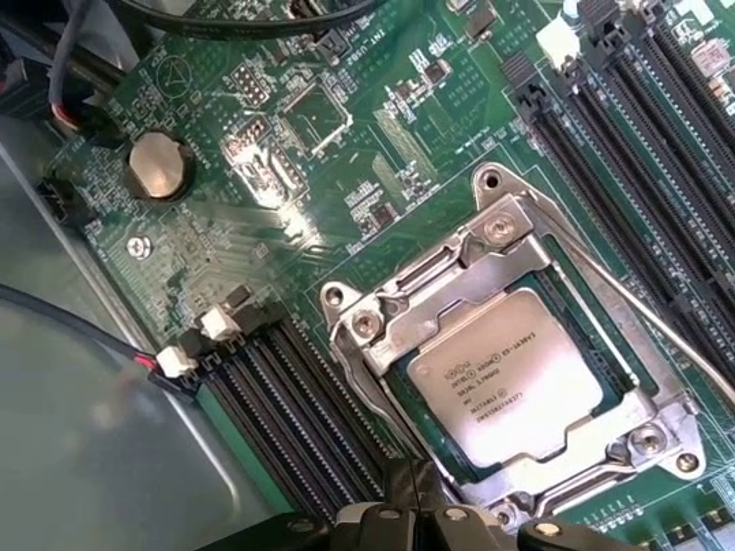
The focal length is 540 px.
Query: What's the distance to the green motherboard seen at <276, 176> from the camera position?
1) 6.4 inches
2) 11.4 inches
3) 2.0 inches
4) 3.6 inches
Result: 1
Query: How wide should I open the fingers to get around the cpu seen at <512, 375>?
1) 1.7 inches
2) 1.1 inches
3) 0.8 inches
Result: 1
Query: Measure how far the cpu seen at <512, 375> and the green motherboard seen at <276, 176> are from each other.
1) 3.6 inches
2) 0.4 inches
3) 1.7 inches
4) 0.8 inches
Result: 1
